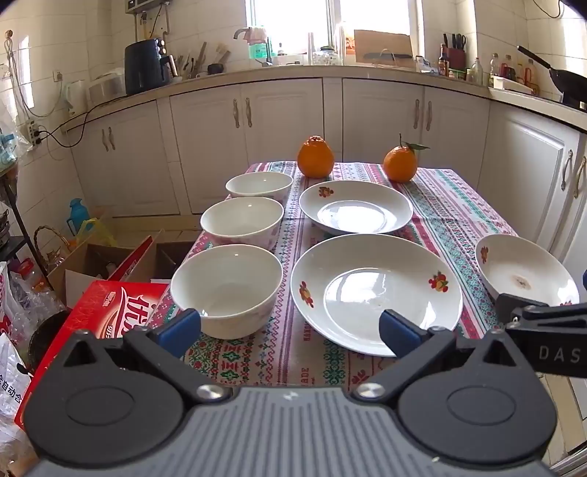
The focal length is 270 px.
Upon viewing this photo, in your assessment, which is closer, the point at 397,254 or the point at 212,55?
the point at 397,254

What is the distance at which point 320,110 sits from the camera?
1.122 m

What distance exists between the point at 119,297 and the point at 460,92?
150.1cm

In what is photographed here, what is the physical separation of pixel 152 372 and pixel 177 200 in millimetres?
1548

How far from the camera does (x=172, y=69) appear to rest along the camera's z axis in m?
1.118

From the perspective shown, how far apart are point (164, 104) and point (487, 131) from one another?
163.8 centimetres

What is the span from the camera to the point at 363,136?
3.824 ft

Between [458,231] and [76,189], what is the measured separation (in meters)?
1.989

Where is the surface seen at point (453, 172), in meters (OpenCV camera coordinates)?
(0.452, -0.208, 0.646)

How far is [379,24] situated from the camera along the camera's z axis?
1.235m

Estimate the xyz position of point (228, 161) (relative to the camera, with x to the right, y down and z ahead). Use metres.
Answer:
(-0.313, -0.429, 1.304)

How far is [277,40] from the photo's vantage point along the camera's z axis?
136.6cm

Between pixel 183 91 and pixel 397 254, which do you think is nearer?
pixel 397 254

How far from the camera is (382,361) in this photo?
0.221m

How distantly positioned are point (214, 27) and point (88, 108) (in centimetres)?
94.9

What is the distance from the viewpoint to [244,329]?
0.747ft

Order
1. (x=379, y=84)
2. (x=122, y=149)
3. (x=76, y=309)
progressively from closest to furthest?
(x=76, y=309)
(x=379, y=84)
(x=122, y=149)

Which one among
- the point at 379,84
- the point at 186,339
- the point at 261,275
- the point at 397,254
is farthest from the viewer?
the point at 379,84

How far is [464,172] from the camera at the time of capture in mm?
1173

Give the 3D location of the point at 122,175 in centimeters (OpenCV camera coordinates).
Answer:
(-101.5, -43.1, 138.5)

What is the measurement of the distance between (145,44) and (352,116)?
3.736 ft

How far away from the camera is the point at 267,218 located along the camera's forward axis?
0.388 meters

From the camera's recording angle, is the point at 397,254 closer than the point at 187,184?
Yes
